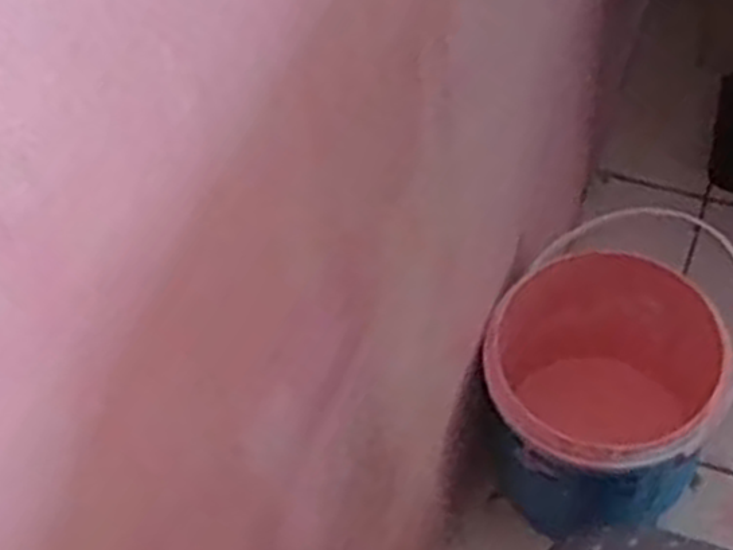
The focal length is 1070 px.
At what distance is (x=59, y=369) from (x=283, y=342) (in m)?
0.153

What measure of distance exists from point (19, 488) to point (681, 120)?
953mm

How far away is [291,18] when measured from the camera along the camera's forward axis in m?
0.374

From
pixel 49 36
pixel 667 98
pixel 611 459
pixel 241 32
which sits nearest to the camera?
pixel 49 36

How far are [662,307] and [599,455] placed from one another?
0.558 ft

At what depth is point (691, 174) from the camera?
44.80 inches

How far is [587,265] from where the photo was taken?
0.870 metres

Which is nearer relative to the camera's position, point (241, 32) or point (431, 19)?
point (241, 32)

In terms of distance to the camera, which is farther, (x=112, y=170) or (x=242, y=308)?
(x=242, y=308)

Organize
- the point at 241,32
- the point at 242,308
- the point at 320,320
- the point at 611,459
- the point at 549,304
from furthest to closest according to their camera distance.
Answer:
the point at 549,304
the point at 611,459
the point at 320,320
the point at 242,308
the point at 241,32

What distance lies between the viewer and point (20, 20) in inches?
9.88

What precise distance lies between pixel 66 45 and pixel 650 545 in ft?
1.965

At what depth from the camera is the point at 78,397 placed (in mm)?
315

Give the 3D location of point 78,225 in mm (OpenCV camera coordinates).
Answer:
(-76, -13, 292)

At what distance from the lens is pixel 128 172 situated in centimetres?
30.8

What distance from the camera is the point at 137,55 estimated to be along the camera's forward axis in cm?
29.9

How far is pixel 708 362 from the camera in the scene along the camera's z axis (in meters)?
0.882

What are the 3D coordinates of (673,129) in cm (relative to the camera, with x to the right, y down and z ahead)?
(32.8, -15.6, 112.5)

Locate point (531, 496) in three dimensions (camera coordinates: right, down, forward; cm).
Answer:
(14.3, 19.2, 91.9)

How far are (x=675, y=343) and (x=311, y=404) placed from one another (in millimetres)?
510

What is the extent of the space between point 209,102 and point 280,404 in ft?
0.551

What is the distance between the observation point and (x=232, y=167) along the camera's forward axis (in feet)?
1.192
